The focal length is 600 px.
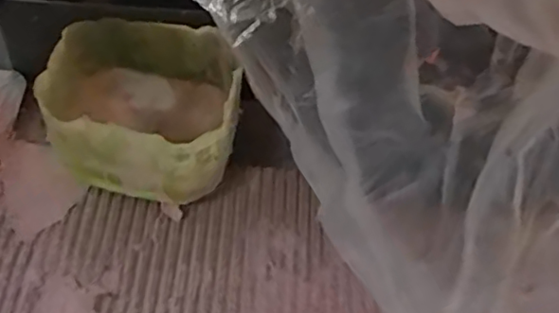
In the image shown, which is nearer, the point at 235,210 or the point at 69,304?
the point at 69,304

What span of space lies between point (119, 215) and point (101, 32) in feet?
0.319

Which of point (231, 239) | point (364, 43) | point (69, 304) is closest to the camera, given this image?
point (364, 43)

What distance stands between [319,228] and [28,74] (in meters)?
0.188

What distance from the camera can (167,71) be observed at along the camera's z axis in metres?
0.333

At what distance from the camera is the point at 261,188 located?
0.322 m

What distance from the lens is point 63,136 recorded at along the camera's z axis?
0.268 m

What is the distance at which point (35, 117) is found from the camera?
0.329m

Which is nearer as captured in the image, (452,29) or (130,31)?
(452,29)

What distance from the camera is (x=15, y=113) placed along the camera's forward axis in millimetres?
328

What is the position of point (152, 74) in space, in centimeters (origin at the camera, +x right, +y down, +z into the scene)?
(-7.2, -4.7, 33.6)

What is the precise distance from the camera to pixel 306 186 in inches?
12.76

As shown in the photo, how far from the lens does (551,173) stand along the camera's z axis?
0.256 meters

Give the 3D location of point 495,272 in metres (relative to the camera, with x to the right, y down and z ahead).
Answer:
(0.084, 0.046, 0.252)

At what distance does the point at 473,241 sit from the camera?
0.842 feet

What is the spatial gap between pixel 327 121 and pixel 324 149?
0.77 inches

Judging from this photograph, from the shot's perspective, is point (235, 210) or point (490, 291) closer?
point (490, 291)

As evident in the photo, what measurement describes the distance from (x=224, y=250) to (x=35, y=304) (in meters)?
0.094

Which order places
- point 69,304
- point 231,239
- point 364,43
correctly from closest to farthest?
point 364,43
point 69,304
point 231,239

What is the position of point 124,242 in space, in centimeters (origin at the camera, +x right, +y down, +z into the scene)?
(-7.8, 4.3, 30.0)

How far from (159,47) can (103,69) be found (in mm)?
39

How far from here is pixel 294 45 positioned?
28.6 centimetres

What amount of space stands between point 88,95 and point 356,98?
0.155m
